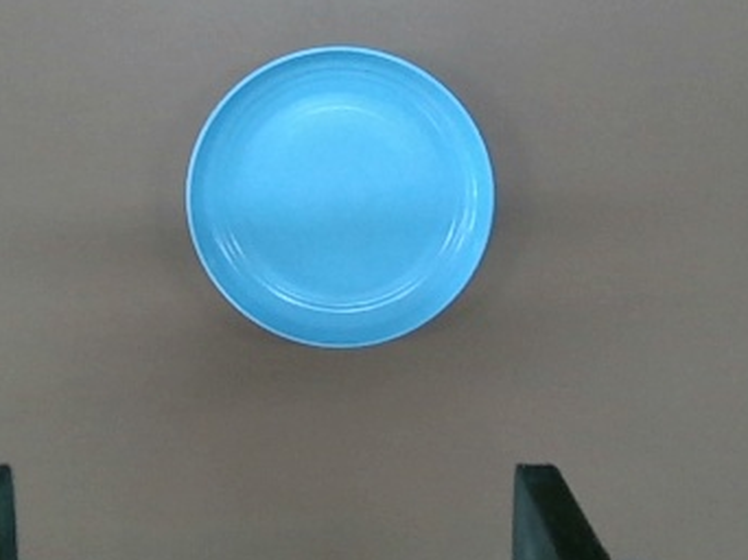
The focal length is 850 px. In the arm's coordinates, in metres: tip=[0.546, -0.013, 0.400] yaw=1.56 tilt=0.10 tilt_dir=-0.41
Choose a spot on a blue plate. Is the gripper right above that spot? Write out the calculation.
Blue plate: pixel (340, 180)
Where the gripper would land: (327, 149)
Offset right in the picture ≈ 0.008 m
Offset up in the picture ≈ -0.021 m
Picture right, in the arm's axes = (cos(yaw), sin(yaw)) = (cos(1.56), sin(1.56)) = (0.011, 1.000)
Picture up, in the arm's axes = (-sin(yaw), cos(yaw)) = (-1.000, 0.011)
Move = offset right · picture right + offset up · picture up = 0.008 · (0.011, 1.000) + (-0.021) · (-1.000, 0.011) = (0.021, 0.008) m
Target = tip + move = (0.546, -0.013) + (0.021, 0.008) = (0.567, -0.005) m
Length of the move = √(0.021² + 0.008²) = 0.022 m
Lined up (within 0.02 m)? 0.022 ≥ 0.02, so no
